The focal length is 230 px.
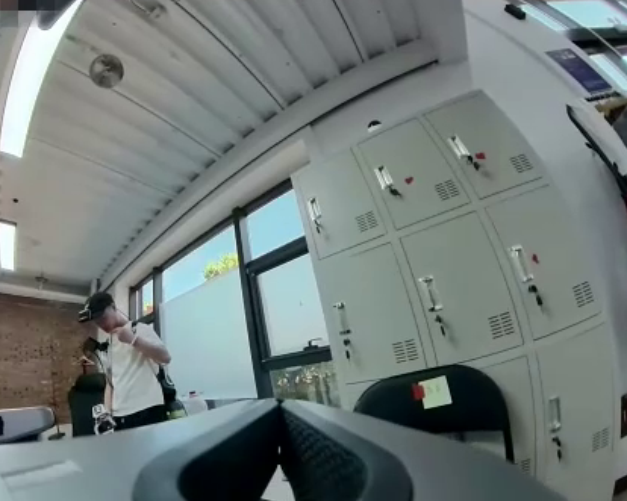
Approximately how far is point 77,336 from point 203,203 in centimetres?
349.7

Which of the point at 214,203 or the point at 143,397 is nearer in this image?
the point at 143,397

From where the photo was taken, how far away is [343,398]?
643 mm

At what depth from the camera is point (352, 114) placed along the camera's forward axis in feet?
5.227

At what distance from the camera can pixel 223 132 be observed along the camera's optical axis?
1777 millimetres

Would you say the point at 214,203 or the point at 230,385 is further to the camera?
the point at 214,203

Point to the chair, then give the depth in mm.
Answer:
[458, 401], 477 mm

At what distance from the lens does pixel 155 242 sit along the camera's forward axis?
240.7 cm

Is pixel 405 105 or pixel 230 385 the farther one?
pixel 230 385

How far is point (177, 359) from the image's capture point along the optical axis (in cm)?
210.9

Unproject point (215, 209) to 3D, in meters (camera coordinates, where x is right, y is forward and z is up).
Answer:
(-0.949, 2.145, 0.426)

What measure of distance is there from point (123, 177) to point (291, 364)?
2.270 metres

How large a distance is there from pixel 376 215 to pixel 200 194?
1853 mm

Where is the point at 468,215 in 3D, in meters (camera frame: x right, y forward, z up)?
(0.479, 0.661, 0.119)

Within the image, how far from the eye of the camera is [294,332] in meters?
1.616

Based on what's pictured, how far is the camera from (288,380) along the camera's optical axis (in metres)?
1.524

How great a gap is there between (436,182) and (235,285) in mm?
1759

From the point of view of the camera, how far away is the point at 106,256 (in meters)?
2.611
